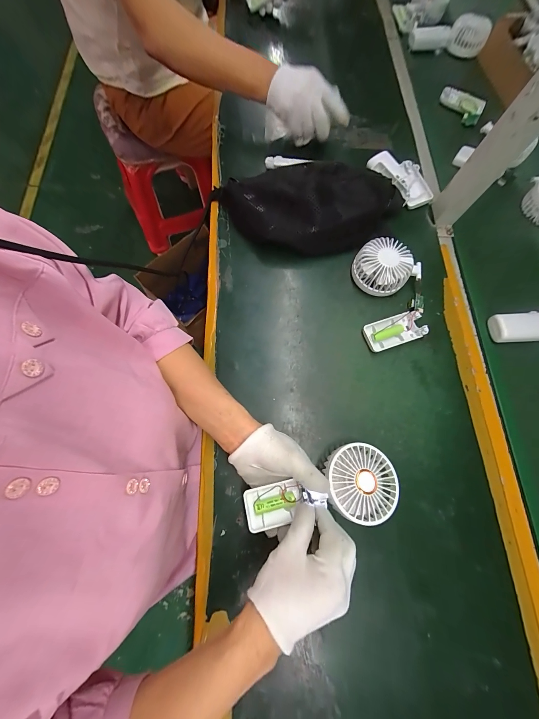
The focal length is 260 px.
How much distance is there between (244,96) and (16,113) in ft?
5.848

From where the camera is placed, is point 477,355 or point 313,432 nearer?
point 313,432

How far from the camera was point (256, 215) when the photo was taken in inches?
16.35

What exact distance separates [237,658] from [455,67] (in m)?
1.195

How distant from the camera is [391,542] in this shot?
327mm

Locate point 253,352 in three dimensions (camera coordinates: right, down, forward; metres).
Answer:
(-0.024, -0.010, 0.392)

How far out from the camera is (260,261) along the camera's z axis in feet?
1.461

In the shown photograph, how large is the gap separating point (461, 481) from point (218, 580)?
1.122 ft

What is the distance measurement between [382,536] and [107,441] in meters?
0.342

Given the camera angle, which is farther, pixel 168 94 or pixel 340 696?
pixel 168 94

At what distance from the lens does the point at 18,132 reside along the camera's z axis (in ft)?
4.573

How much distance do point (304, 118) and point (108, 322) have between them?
0.506 meters

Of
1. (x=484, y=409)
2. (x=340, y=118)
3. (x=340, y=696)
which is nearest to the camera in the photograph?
(x=340, y=696)

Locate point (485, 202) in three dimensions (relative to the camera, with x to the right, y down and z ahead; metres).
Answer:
(0.478, -0.349, 0.570)

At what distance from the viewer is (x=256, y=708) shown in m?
0.281

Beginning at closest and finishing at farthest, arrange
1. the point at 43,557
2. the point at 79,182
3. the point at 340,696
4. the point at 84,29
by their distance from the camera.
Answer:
the point at 43,557 < the point at 340,696 < the point at 84,29 < the point at 79,182

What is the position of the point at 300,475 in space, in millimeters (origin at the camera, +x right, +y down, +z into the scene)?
(35, 130, 289)

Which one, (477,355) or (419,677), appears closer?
(419,677)

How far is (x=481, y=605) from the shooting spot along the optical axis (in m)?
0.312

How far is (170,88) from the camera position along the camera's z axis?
0.606 meters

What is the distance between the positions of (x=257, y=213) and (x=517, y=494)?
557 mm

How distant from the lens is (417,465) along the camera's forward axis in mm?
355

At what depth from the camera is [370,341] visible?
1.291 feet
